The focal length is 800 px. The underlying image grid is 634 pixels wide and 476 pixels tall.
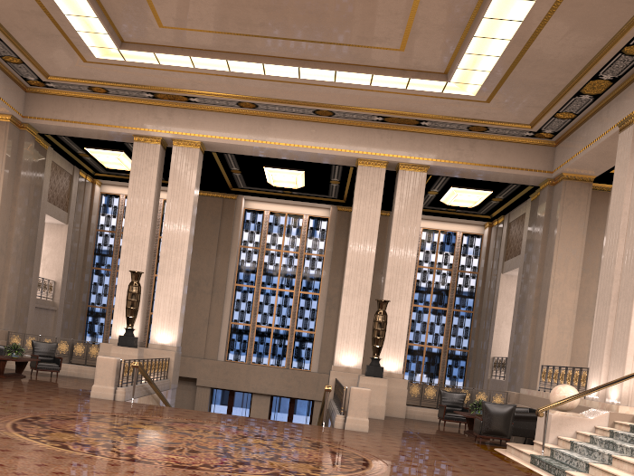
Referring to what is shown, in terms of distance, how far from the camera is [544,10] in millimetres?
13900

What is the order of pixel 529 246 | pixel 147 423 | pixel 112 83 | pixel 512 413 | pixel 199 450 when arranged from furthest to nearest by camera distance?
pixel 529 246
pixel 112 83
pixel 512 413
pixel 147 423
pixel 199 450

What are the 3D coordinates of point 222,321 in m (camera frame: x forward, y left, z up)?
(26.93, 3.23, -2.83)

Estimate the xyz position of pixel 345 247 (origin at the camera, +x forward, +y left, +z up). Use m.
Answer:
(27.26, -0.93, -0.34)

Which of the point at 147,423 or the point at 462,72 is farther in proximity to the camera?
the point at 462,72

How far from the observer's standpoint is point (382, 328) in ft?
61.6

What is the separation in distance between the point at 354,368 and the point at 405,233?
364 cm

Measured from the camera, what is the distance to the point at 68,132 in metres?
21.3

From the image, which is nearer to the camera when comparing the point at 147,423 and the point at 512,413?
the point at 147,423

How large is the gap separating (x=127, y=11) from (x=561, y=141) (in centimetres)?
1068

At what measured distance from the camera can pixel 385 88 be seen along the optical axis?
60.2 feet

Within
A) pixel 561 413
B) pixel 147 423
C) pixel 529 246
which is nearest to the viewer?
pixel 147 423

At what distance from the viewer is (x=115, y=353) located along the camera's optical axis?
60.6ft

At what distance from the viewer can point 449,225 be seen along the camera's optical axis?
91.8ft

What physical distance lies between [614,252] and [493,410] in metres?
3.62

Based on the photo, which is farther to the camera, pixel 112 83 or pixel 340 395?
pixel 112 83

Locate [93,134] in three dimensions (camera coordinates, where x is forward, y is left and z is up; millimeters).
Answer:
(21210, 5869, 2698)

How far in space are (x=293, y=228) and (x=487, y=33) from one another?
1391 centimetres

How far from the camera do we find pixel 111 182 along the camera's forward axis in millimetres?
27699

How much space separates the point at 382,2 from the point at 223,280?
47.1 ft

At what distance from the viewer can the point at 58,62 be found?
62.1ft

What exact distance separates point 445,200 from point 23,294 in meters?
12.7

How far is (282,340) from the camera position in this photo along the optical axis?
2742cm
